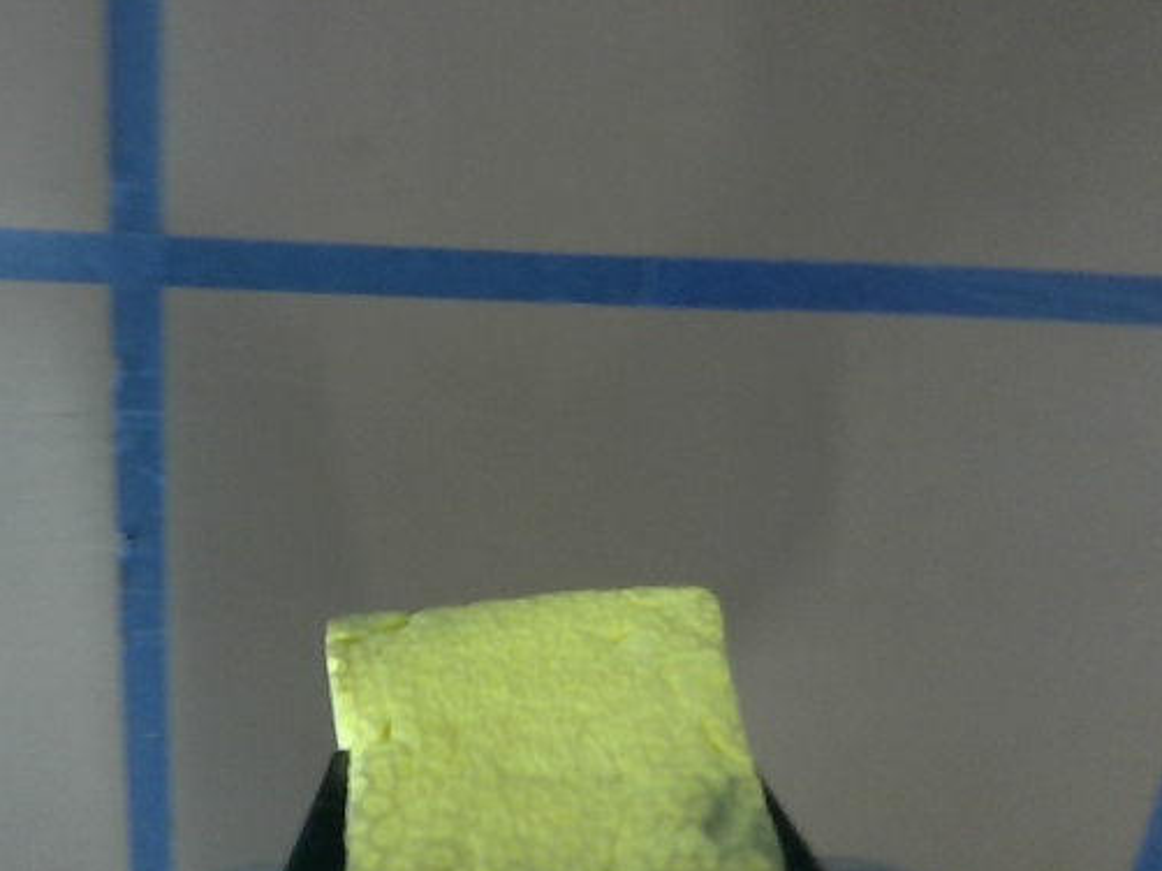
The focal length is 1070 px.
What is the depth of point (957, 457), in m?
0.224
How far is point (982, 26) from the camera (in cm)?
19.6
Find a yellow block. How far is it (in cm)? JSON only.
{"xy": [559, 818], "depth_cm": 12.8}
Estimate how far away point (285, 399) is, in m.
0.215
